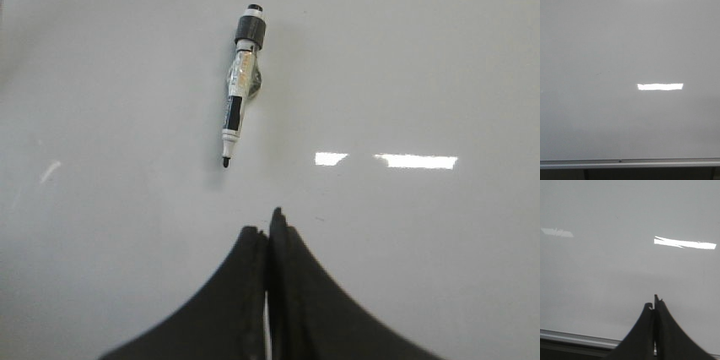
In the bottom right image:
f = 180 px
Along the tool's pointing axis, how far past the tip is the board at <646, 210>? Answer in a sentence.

For the fingertips to be even with the board at <646, 210>, the arm must advance 26.7 cm.

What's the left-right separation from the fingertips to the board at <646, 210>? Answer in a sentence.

Taken left-right from the claw, the board at <646, 210> is located 1.6 cm left.

